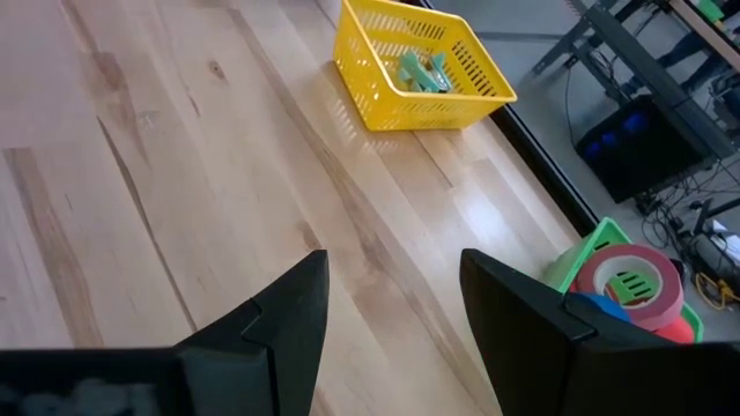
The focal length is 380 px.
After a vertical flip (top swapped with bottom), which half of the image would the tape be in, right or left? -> right
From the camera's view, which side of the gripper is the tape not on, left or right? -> left
